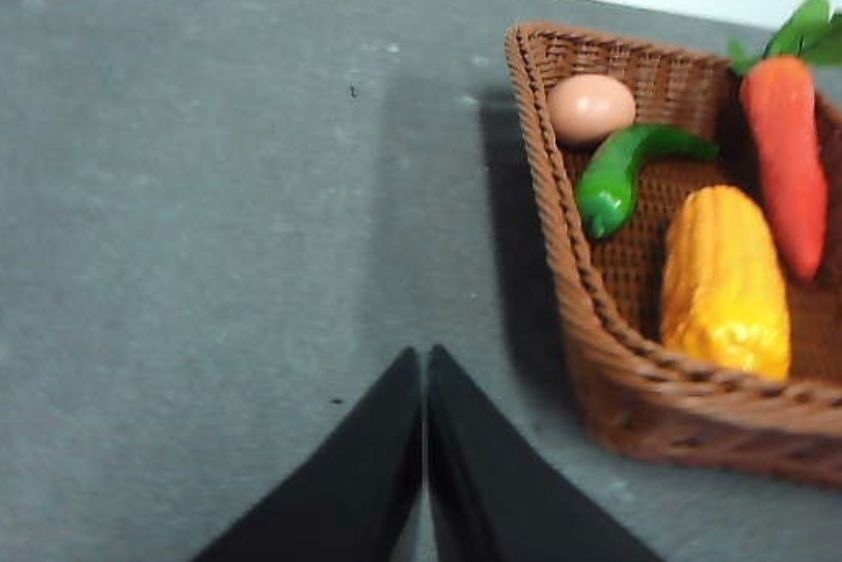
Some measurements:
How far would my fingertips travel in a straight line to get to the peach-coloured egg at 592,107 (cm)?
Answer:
33.2
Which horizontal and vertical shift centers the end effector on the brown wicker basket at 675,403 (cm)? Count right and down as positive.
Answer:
[+7.2, +6.5]
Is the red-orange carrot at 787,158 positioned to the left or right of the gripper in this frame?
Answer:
right
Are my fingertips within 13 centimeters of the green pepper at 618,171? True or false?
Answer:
False.
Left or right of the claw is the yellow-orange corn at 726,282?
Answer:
right
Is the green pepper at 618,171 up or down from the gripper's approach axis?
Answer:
down
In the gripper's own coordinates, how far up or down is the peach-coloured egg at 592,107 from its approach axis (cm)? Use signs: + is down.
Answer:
+3.6
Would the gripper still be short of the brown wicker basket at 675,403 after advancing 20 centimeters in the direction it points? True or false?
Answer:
False.
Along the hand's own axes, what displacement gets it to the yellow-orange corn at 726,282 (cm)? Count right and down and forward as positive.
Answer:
[+11.1, +6.0, +14.4]
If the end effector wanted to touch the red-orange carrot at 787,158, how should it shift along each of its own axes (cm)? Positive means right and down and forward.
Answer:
[+19.5, +5.6, +28.0]
